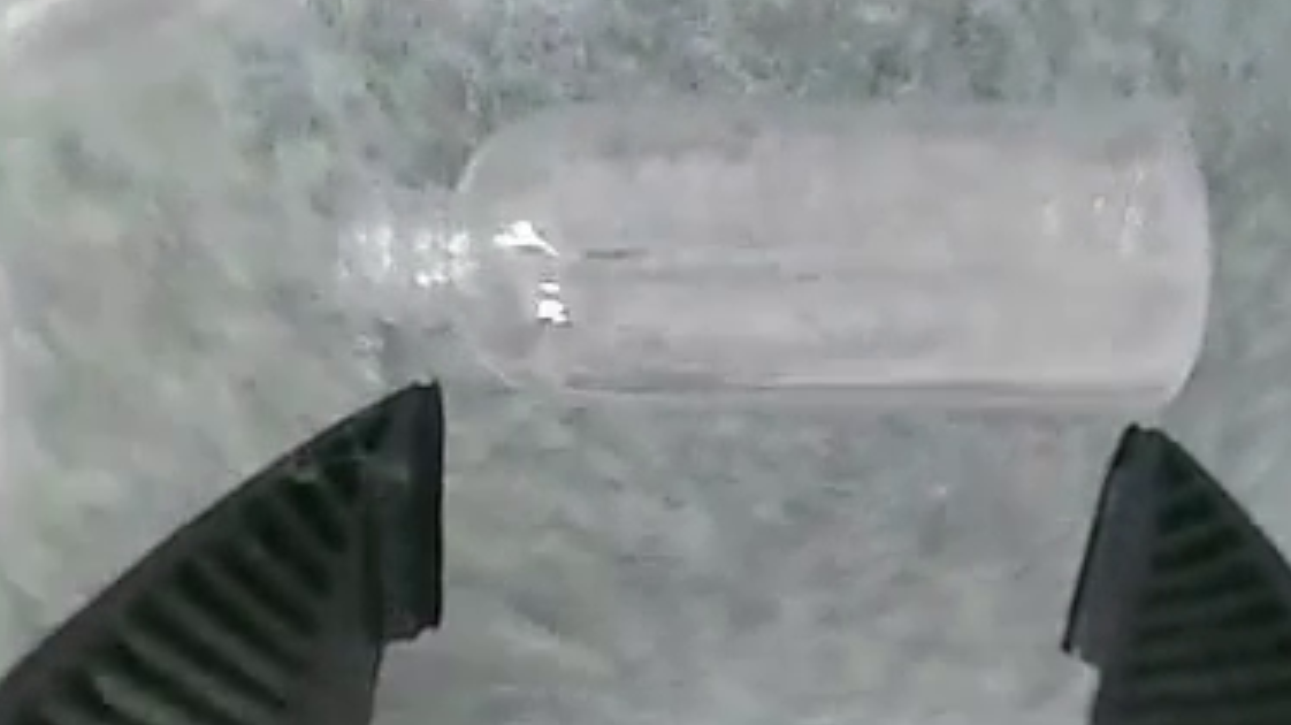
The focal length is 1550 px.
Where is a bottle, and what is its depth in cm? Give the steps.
Position in the image: (623, 246)
Edge pixels: (343, 250), (1209, 258)
Size in the image = √((1209 - 343)² + (258 - 250)²) = 866 px
Actual size ≈ 13.2 cm
Depth = focal length · actual size / size in the image = 1550 · 13.2 / 866 = 23.6 cm
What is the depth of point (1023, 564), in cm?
25.3
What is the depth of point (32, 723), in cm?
9.1
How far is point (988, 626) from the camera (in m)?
0.257
